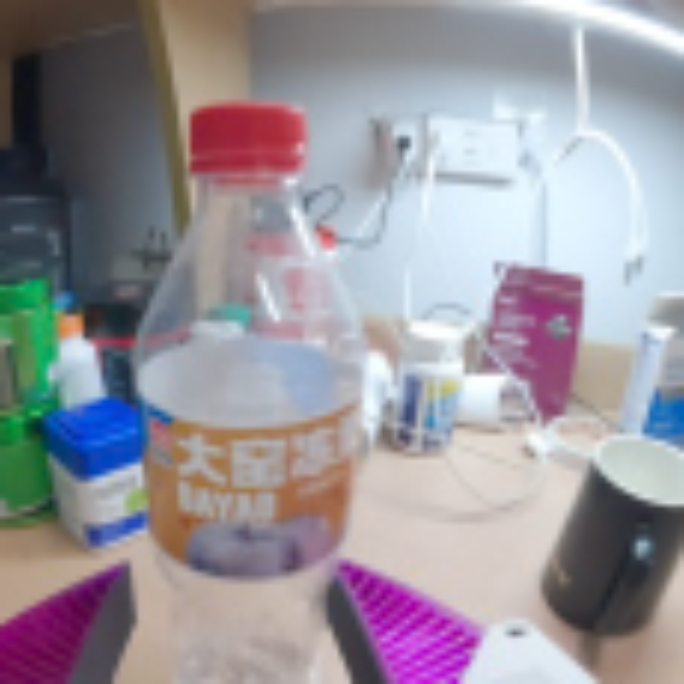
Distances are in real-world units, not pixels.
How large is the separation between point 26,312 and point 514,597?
36.4cm

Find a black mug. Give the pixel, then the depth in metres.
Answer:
(627,526), 0.242 metres

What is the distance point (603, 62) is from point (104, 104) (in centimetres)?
79.1

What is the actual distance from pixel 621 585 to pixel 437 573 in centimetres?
13.0

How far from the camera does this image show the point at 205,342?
0.106 m

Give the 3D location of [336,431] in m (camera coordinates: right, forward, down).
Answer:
(-0.001, 0.116, 0.020)

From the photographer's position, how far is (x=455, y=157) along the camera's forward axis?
666 mm

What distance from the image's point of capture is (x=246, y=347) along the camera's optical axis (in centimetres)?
10.5

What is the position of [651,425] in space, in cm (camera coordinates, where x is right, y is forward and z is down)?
(33.3, 46.7, 8.0)

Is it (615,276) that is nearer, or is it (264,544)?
(264,544)

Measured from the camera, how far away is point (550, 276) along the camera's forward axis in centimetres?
50.7

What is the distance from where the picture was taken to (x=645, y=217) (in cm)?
66.3

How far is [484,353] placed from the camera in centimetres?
58.5

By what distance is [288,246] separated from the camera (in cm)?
11.0

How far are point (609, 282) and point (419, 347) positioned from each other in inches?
16.86

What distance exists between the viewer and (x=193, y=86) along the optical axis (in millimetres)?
425

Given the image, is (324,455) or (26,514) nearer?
(324,455)

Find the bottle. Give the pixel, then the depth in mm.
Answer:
(246,431), 106 mm

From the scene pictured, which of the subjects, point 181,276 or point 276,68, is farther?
point 276,68

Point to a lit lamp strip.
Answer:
(585, 14)
